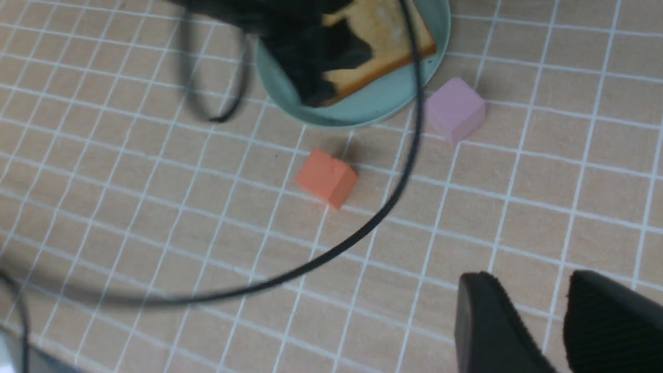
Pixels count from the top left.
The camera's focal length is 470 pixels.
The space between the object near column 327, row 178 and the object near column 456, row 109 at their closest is 0.074 m.
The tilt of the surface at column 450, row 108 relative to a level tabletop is 1°.
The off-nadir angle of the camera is 26°.
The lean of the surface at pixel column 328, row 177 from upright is 86°.
